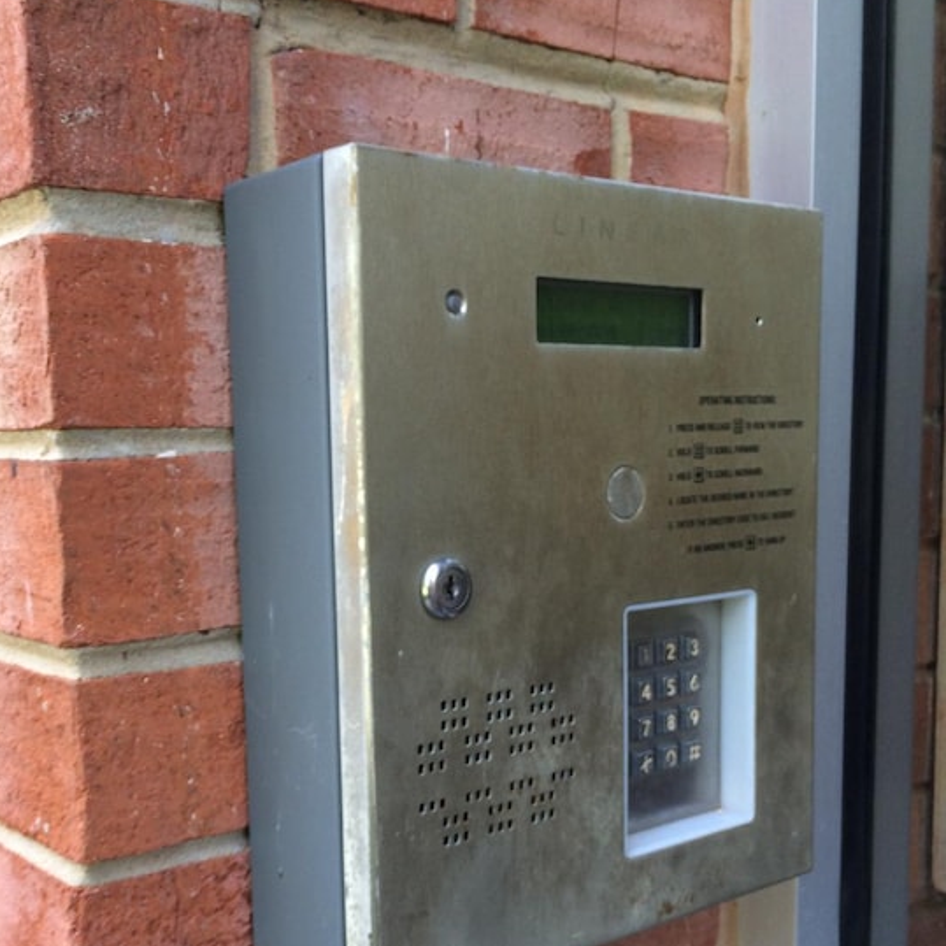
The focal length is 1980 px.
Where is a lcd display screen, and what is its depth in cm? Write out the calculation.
Position in the image: (616, 315)
Endpoints: (537, 309), (699, 318)
Apparent size = √((699 − 537)² + (318 − 309)²) = 162 px
Physical size ≈ 6.1 cm
Depth = focal length × physical size / apparent size = 1980 × 6.1 / 162 = 74.6 cm
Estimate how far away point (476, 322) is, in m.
0.698
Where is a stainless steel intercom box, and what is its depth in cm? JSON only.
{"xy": [515, 560], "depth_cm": 71.8}
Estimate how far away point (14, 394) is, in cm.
71.5
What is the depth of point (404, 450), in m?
0.684
